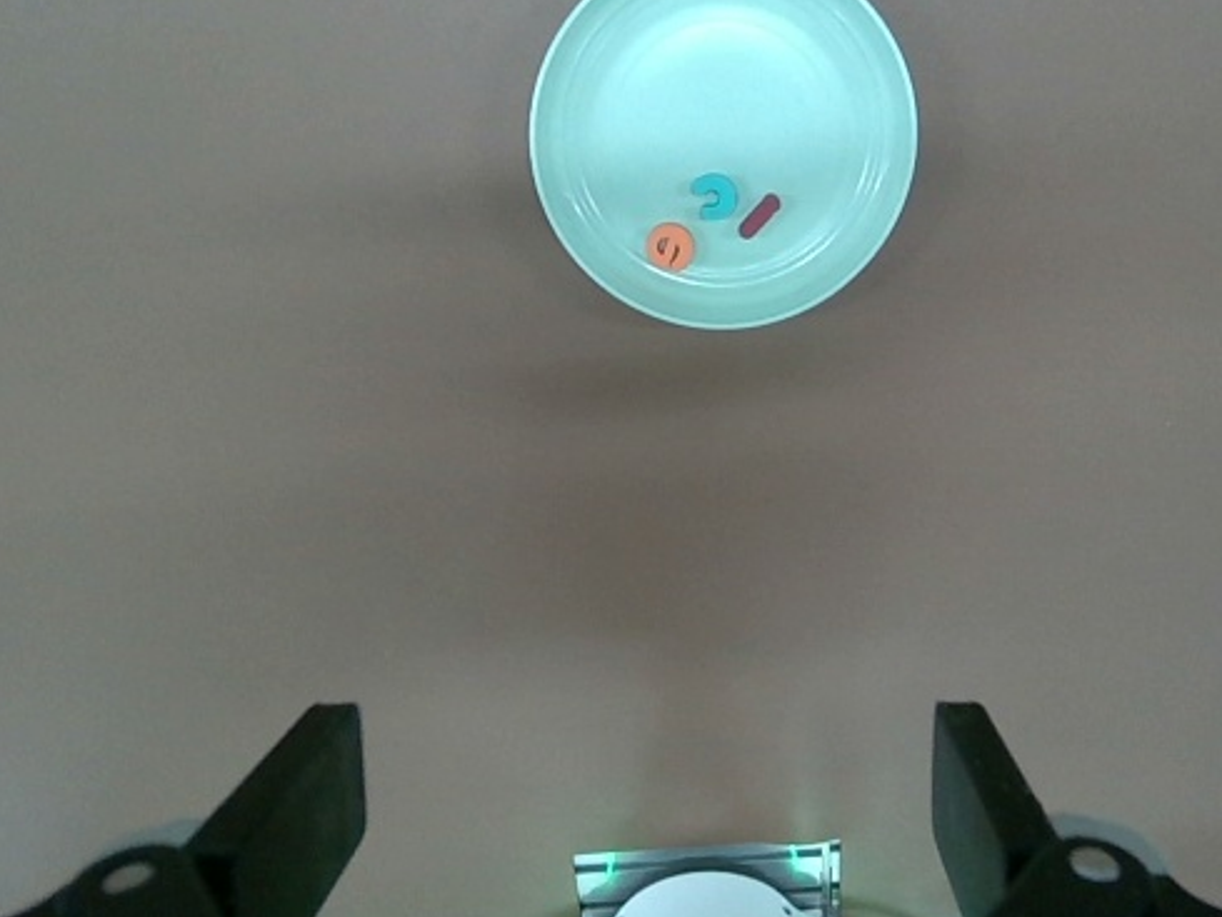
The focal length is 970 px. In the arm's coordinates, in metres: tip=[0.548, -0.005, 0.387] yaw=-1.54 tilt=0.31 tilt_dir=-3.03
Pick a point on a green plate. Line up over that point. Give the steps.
Green plate: at (655, 73)
Where the gripper would land: (670, 197)
Offset right in the picture ≈ -0.005 m
Offset up in the picture ≈ 0.064 m
Picture right, in the arm's axes = (cos(yaw), sin(yaw)) = (cos(-1.54), sin(-1.54)) = (0.031, -1.000)
Picture up, in the arm's axes = (-sin(yaw), cos(yaw)) = (1.000, 0.031)
Move = offset right · picture right + offset up · picture up = -0.005 · (0.031, -1.000) + 0.064 · (1.000, 0.031) = (0.064, 0.007) m
Goal = tip + move = (0.548, -0.005) + (0.064, 0.007) = (0.612, 0.002) m
Length of the move = √(0.064² + 0.007²) = 0.064 m
Lined up before moving (within 0.02 m)? 0.064 ≥ 0.02, so no
